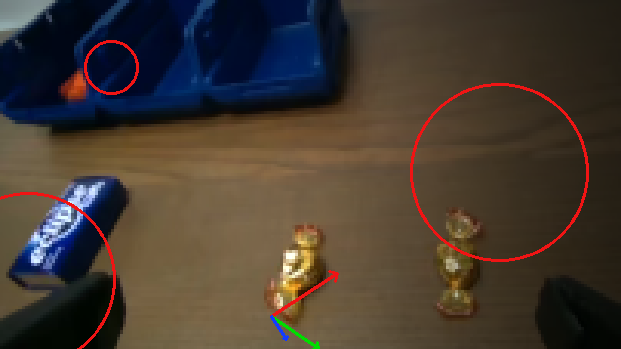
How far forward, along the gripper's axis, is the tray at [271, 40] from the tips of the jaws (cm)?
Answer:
38.2 cm
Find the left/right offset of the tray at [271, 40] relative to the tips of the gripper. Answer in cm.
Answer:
7.4 cm to the left
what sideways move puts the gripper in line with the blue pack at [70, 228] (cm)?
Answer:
17.2 cm to the left
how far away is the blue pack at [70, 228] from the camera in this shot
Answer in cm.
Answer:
28.4 cm
